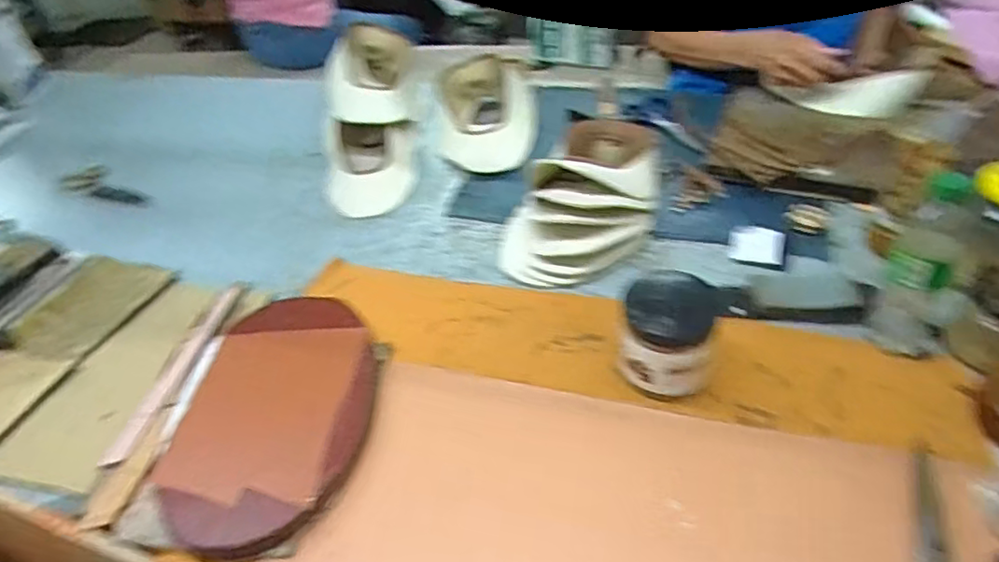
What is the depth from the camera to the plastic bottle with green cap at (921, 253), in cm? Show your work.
Edge pixels: (953, 172), (897, 354)
Physical span across the view ≈ 17.8 cm
Span in the image = √((953 − 897)² + (354 − 172)²) = 190 px
Focal length ≈ 630 px
Depth = focal length × physical span ÷ span in the image = 630 × 17.8 ÷ 190 = 59.0 cm
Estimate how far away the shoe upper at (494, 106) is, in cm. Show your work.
Edge pixels: (488, 53), (488, 174)
Physical span across the view ≈ 19.9 cm
Span in the image = 174 − 53 = 121 px
Depth = focal length × physical span ÷ span in the image = 630 × 19.9 ÷ 121 = 103.6 cm
